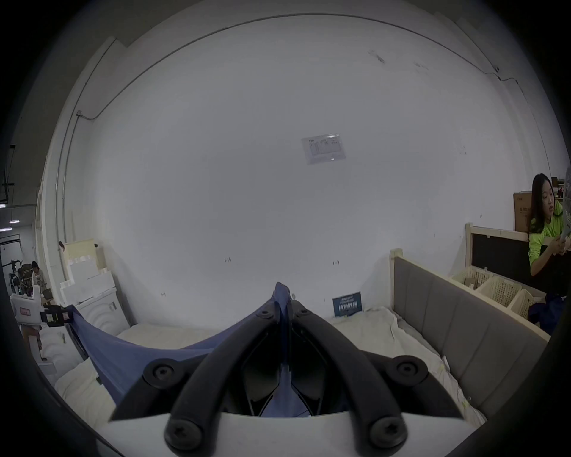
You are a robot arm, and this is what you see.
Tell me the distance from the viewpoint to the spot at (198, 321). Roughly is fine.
That's 100 centimeters.
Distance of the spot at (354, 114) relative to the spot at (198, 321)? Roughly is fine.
173 centimeters or so.
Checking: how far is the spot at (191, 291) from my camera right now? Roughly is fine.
Roughly 98 centimeters from the viewpoint.
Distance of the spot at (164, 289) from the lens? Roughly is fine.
100 centimeters from the camera.
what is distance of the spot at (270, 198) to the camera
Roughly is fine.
Somewhere near 91 centimeters.
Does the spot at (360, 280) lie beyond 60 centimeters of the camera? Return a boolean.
true
